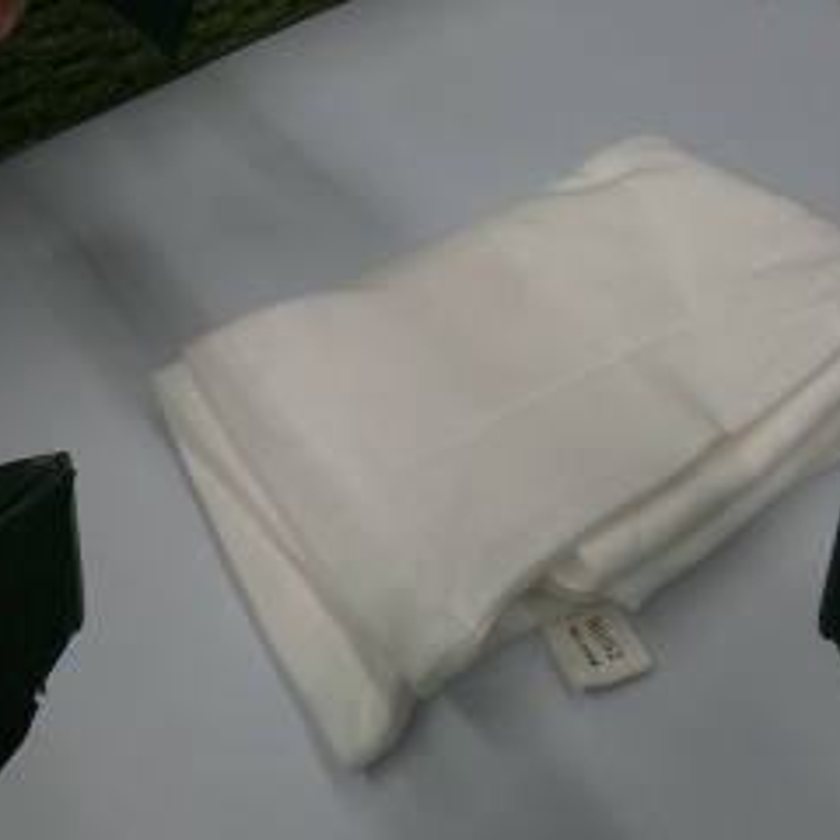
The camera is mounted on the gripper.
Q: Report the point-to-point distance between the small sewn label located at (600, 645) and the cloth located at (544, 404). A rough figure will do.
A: 7cm
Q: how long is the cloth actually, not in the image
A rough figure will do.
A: 20cm
